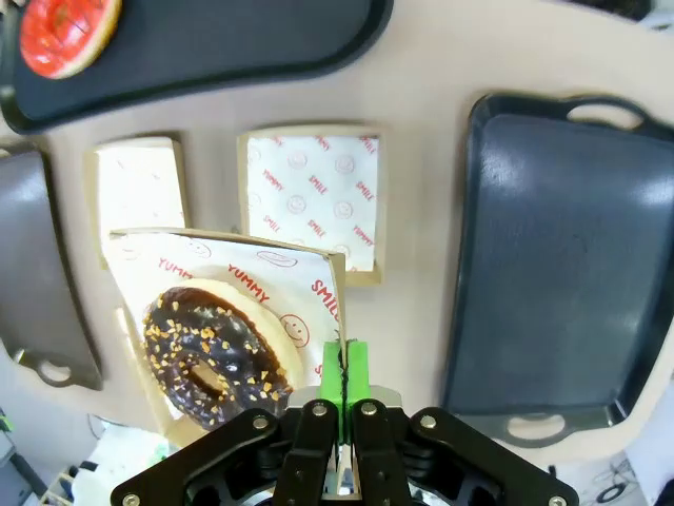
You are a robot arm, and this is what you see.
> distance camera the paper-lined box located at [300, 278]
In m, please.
about 0.145 metres
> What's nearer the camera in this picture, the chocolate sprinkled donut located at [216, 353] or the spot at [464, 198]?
the chocolate sprinkled donut located at [216, 353]
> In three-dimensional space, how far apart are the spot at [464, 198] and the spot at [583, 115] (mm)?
about 147 millimetres
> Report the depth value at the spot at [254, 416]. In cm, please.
about 10.4 centimetres
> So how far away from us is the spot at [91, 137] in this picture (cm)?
about 36.6 centimetres
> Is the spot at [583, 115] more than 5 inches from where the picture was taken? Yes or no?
yes
